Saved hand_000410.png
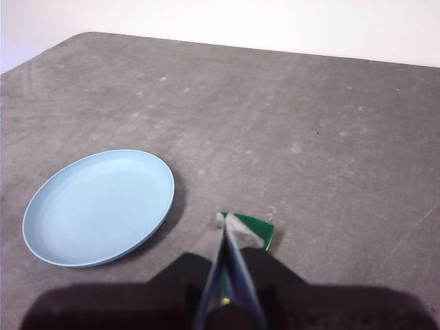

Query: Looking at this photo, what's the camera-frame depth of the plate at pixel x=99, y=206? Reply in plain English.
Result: About 43.5 cm.
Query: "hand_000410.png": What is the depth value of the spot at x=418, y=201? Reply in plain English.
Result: That's 40.3 cm.
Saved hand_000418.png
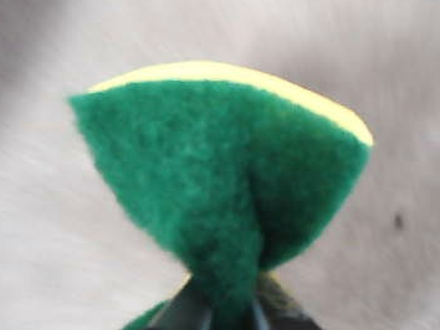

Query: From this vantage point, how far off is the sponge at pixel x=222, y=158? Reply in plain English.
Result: I'd estimate 10.8 cm.
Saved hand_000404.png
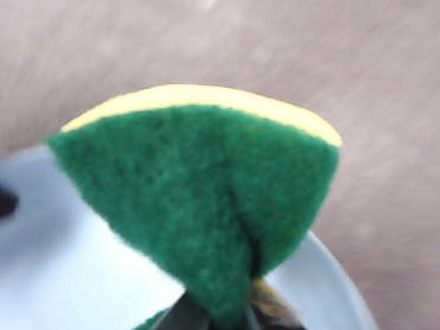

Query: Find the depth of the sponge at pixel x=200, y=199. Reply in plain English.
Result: 10.9 cm, roughly.
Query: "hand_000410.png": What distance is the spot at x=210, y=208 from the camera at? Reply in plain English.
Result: That's 42.4 cm.
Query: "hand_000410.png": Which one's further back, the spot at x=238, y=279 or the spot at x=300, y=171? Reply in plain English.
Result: The spot at x=300, y=171 is further away.
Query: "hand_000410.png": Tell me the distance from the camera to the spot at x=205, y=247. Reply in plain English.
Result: The spot at x=205, y=247 sits about 9.9 cm away.
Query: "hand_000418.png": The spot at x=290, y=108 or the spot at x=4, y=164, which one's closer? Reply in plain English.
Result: Should be the spot at x=290, y=108.
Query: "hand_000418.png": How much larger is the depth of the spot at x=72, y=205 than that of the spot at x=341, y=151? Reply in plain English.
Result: Looks like 8.5 cm.
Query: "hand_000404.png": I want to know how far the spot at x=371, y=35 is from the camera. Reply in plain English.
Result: Around 40.6 cm.
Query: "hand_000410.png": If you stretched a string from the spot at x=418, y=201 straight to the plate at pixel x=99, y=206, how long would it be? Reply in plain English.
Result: 42.7 cm
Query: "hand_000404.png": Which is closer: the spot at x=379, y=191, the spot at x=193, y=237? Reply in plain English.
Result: That's the spot at x=193, y=237.
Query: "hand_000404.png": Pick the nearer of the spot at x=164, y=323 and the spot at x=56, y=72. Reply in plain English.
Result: The spot at x=164, y=323 is the nearer one.
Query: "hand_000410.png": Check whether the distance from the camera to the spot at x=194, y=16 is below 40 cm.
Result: Nope.
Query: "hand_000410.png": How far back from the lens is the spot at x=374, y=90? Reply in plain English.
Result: The depth is 59.5 cm.
